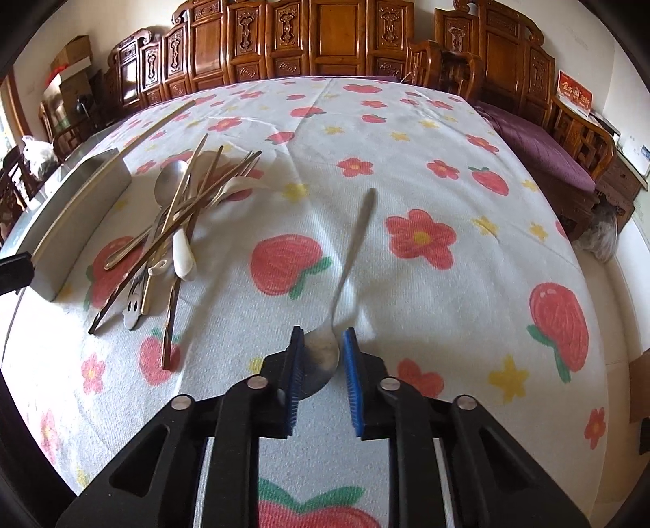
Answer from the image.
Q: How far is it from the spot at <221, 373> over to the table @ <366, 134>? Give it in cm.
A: They're about 28.7cm apart.
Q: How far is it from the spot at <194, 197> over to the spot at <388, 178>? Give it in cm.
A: They're about 17.5cm apart.
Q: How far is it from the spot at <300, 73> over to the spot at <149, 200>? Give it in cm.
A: They're about 114.8cm apart.
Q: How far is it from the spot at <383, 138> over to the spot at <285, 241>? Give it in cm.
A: They're about 19.1cm apart.
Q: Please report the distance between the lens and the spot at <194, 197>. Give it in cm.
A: That's 19.3cm.
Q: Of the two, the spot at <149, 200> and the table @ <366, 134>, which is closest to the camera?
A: Should be the spot at <149, 200>.
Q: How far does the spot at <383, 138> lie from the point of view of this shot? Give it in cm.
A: 26.1cm from the camera.
